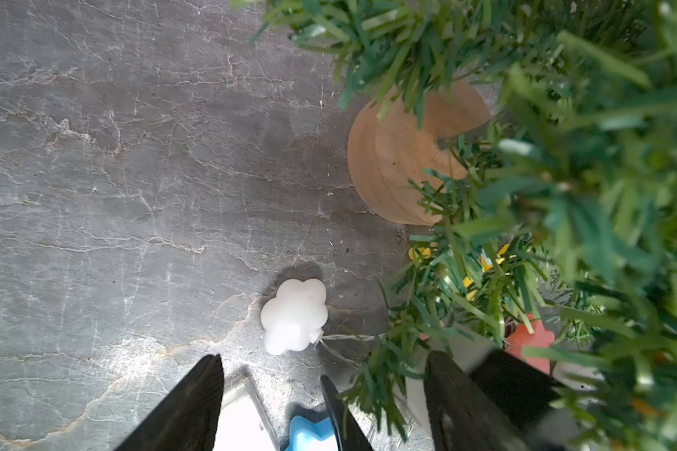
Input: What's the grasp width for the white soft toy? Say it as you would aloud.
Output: five centimetres
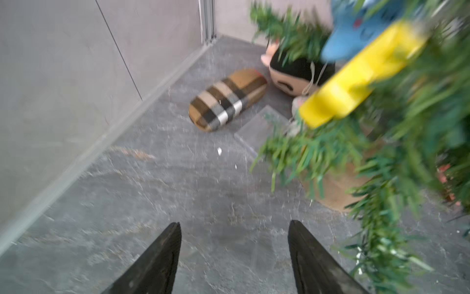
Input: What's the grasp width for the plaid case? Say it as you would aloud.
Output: six centimetres
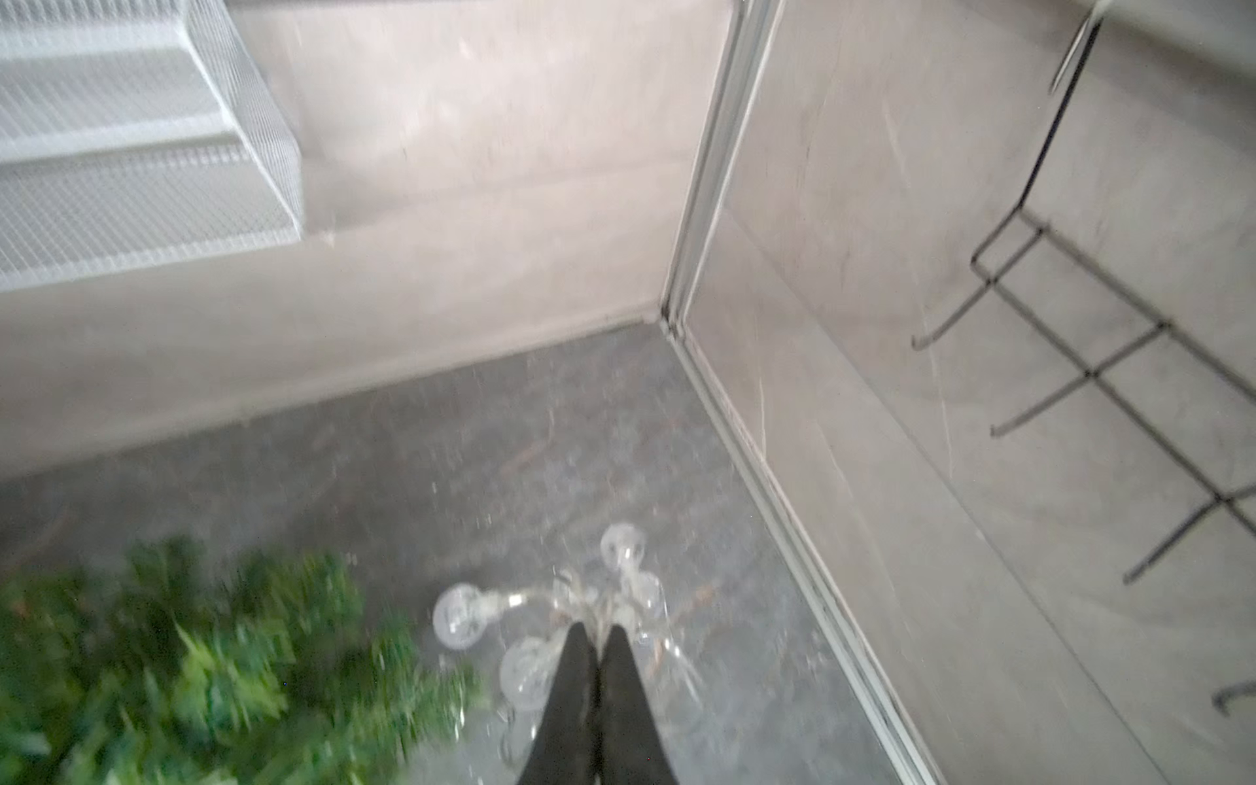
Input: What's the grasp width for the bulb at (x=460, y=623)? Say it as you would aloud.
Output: five centimetres
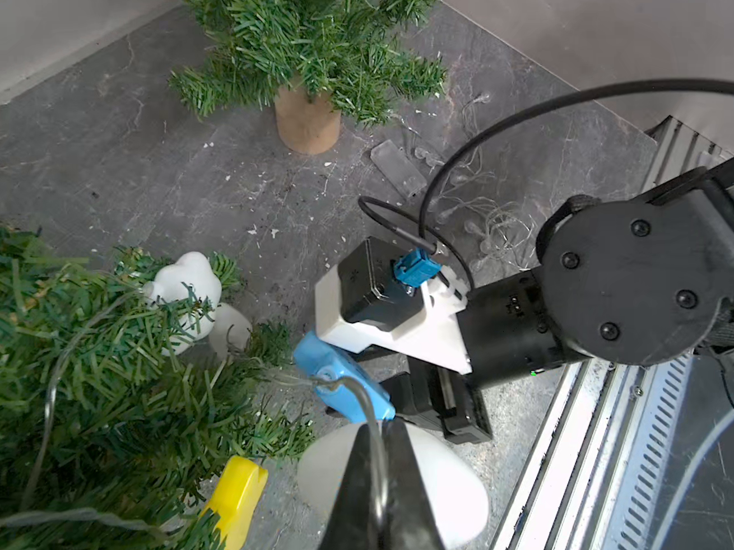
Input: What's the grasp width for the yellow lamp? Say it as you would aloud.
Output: two centimetres
